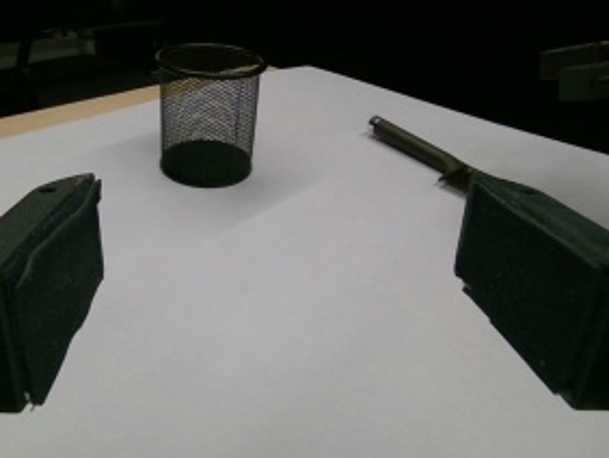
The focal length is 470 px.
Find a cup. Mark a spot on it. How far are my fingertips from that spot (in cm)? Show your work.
Where the fingertips would meet: at (292, 209), depth ≈ 11.2 cm
Cup: at (201, 152), depth ≈ 38.1 cm
Forward = object depth − fingertip depth = 38.1 − 11.2 = 26.9 cm
Right of the fingertips ≈ -4.9 cm
Down from the fingertips ≈ -4.2 cm
Total distance = √(forward² + right² + down²) = √(26.9² + (-4.9)² + (-4.2)²) = 27.7 cm
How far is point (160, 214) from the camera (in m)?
0.36
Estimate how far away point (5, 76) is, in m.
1.21
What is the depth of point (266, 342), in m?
0.26
